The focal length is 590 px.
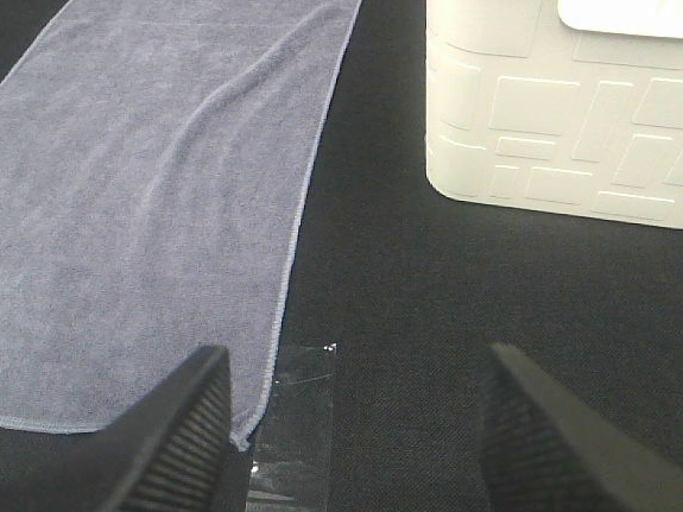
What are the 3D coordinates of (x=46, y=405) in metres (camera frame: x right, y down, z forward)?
(-0.173, 0.088, 0.360)

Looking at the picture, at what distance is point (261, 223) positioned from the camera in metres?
0.439

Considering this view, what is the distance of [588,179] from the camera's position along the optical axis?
1.312ft

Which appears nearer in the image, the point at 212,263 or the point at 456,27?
the point at 456,27

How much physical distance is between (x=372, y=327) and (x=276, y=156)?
0.571 feet

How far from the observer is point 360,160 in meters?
0.475

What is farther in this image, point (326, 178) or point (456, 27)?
point (326, 178)

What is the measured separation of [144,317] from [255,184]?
0.133m

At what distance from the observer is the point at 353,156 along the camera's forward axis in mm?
478

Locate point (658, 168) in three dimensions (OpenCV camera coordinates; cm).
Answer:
(20.3, -5.6, 37.8)

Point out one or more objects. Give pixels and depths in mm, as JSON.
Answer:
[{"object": "towel", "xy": [150, 170], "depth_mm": 473}]

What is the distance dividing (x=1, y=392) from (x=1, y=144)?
0.746 feet

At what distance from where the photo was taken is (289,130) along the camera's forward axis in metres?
0.499

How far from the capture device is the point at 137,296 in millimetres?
403

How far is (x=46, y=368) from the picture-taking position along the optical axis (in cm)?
37.4

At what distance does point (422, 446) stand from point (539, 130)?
20.6cm

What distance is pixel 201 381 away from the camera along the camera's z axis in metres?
0.099
